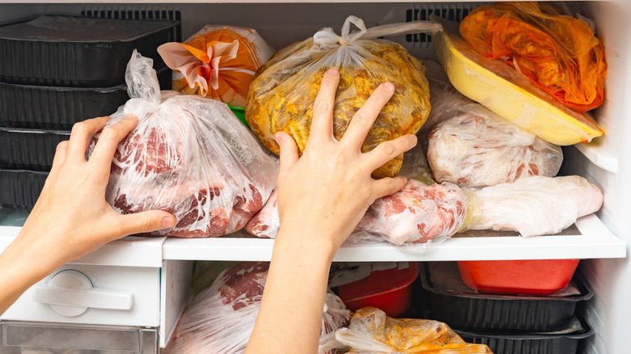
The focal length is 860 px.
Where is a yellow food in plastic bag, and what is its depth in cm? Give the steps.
Location: (357, 84)
Opposite edges: (248, 95), (426, 79)
Apparent span = sqrt((426 - 248)**2 + (95 - 79)**2) = 179 px
Real span ~ 18.7 cm
Depth = focal length * real span / apparent span = 860 * 18.7 / 179 = 89.8 cm
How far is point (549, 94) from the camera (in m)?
0.920
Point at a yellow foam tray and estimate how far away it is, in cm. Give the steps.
Location: (509, 91)
Opposite edges: (433, 41), (586, 141)
Apparent span = sqrt((586 - 433)**2 + (141 - 41)**2) = 183 px
Real span ~ 19.4 cm
Depth = focal length * real span / apparent span = 860 * 19.4 / 183 = 91.2 cm
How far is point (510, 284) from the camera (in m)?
0.961
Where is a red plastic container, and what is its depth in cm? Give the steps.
Location: (518, 276)
Opposite edges: (461, 276), (573, 274)
Apparent span = sqrt((573 - 461)**2 + (276 - 274)**2) = 112 px
Real span ~ 12.4 cm
Depth = focal length * real span / apparent span = 860 * 12.4 / 112 = 95.2 cm
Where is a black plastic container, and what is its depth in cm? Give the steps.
Location: (492, 305)
Opposite edges: (425, 294), (573, 315)
Apparent span = sqrt((573 - 425)**2 + (315 - 294)**2) = 149 px
Real span ~ 16.9 cm
Depth = focal length * real span / apparent span = 860 * 16.9 / 149 = 97.5 cm
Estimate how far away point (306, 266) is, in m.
0.802
